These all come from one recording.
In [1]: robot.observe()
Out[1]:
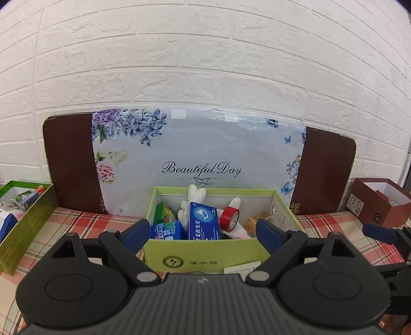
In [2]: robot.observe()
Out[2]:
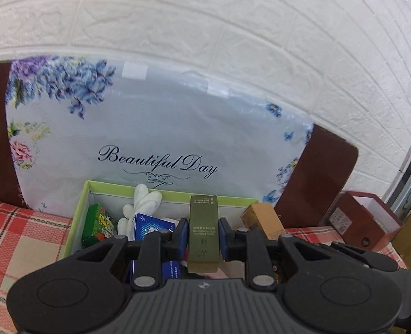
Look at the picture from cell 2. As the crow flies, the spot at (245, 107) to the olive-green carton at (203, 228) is 7.4 in.
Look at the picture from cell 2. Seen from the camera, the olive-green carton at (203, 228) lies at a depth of 5.4 in.
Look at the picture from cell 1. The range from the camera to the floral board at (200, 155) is 15.6 in.
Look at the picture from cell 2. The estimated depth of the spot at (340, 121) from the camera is 13.6 in.
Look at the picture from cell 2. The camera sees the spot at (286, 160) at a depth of 13.0 in.
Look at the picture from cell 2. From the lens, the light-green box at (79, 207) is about 8.1 in away.
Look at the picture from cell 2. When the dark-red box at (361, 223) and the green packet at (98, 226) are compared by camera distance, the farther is the dark-red box.
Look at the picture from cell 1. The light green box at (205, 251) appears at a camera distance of 11.1 in.
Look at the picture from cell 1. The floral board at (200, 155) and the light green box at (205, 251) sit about 7.8 in from each other.
